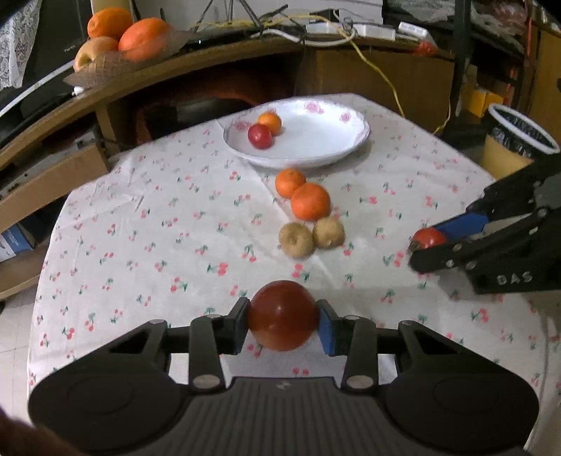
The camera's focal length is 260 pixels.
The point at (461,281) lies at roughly 176mm from the camera.
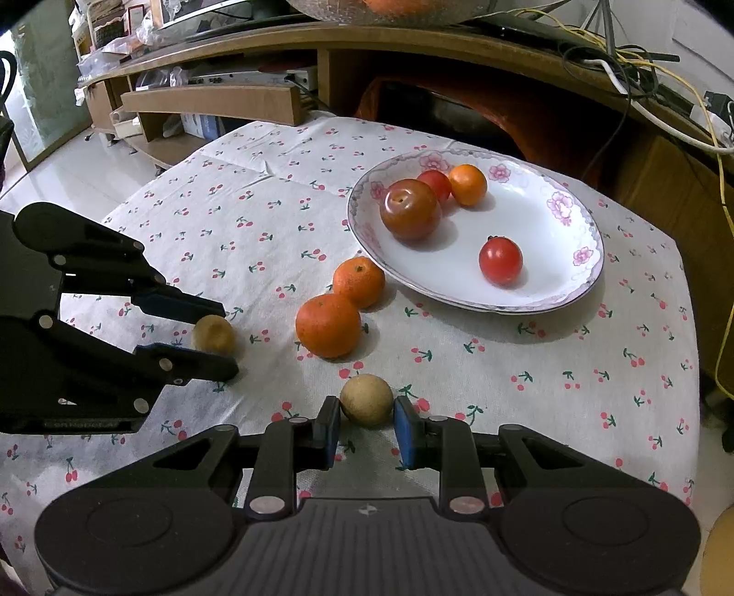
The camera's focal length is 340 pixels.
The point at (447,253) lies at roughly 228mm from the camera.
